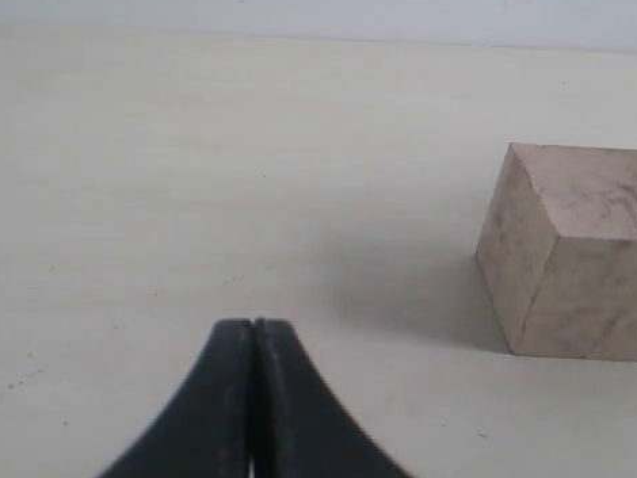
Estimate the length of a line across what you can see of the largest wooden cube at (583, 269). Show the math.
True span ≈ 10.5 cm
Opposite edges: (579, 357), (589, 148)
Apparent span = √((589 - 579)² + (357 - 148)²) = 209 px
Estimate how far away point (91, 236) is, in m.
0.407
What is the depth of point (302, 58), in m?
0.623
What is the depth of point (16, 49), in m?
0.624
